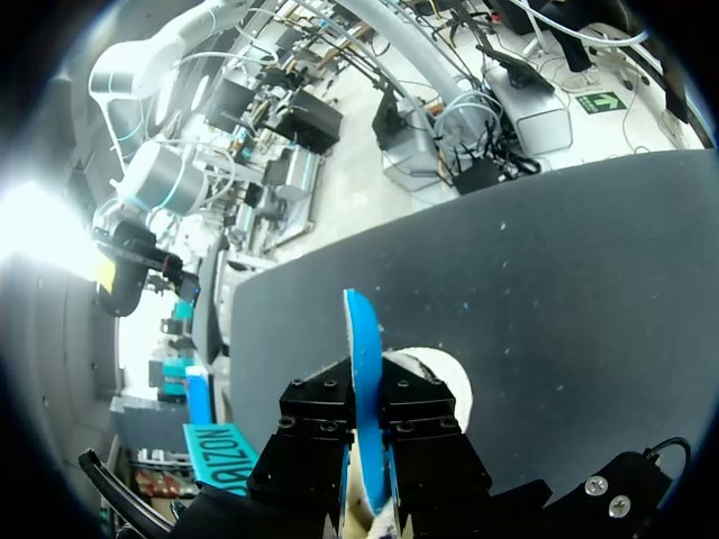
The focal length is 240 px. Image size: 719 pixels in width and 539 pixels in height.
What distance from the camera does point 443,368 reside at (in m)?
0.15

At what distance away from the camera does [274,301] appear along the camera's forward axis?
39.2 cm

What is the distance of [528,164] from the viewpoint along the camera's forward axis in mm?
659

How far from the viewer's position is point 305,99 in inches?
61.83

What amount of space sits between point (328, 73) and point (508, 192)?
384.6 centimetres

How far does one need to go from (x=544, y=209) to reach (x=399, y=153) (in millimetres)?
838

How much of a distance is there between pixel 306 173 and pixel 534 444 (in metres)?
2.04

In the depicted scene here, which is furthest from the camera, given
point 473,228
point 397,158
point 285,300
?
point 397,158

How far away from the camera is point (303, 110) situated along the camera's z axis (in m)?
1.56

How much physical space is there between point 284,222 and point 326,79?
2449mm

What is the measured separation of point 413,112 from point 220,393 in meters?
1.72

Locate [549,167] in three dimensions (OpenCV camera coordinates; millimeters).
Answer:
(668, -392, 602)

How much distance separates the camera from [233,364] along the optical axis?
21.21 inches

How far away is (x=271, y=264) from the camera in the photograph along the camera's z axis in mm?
1373

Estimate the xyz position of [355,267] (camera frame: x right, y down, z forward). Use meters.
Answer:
(-0.011, -0.009, 0.258)

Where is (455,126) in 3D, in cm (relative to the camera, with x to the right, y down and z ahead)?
(36.0, -60.0, 76.8)

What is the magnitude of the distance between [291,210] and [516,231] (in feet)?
6.83

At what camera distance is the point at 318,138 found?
178.3cm

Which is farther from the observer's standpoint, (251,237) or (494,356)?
(251,237)

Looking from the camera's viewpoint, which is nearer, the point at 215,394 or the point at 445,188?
the point at 445,188

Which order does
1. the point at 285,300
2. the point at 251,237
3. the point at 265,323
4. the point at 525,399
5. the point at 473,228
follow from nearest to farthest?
1. the point at 525,399
2. the point at 473,228
3. the point at 285,300
4. the point at 265,323
5. the point at 251,237

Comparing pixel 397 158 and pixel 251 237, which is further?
pixel 251 237

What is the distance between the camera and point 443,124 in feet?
2.23
